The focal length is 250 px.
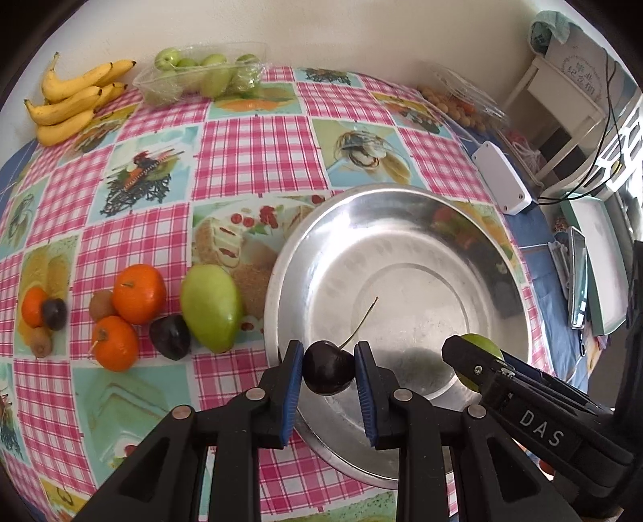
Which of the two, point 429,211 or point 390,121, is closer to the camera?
point 429,211

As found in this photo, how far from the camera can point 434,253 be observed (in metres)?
0.213

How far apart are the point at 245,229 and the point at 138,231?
0.096 m

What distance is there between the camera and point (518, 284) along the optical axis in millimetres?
187

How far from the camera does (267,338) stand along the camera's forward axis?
12.6 centimetres

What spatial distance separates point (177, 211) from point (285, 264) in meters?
0.115

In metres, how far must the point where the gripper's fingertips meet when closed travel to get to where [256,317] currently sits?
0.057

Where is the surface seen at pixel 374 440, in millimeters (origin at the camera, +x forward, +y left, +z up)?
(64, -15, -49)

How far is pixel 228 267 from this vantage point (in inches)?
6.67

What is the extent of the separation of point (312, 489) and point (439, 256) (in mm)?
219

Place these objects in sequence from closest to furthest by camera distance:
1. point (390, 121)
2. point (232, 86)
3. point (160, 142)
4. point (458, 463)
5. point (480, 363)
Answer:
1. point (458, 463)
2. point (480, 363)
3. point (160, 142)
4. point (232, 86)
5. point (390, 121)

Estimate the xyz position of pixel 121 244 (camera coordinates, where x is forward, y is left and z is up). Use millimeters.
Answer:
(152, 170, 32)

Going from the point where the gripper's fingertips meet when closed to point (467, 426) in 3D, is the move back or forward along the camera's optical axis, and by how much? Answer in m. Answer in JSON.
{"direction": "back", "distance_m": 0.073}

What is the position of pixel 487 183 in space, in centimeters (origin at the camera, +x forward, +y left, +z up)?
(29.2, -24.4, 15.0)

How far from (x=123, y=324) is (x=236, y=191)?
13.9cm

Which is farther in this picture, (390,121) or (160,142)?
(390,121)

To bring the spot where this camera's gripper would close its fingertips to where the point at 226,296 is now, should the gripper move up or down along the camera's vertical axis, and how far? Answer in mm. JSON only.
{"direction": "up", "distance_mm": 27}

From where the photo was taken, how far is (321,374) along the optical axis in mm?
108

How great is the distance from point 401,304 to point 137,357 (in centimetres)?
19.8

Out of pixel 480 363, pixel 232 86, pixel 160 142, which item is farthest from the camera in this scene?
pixel 232 86

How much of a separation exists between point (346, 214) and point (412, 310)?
9.2 cm

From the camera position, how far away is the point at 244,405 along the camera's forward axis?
0.235 ft

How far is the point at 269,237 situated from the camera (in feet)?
0.602

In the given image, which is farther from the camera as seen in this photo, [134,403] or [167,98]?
[167,98]

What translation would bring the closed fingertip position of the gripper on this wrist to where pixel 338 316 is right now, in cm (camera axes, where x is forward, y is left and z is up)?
(4.2, -0.9, 1.1)

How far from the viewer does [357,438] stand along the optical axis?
14.0 cm

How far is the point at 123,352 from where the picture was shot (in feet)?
0.356
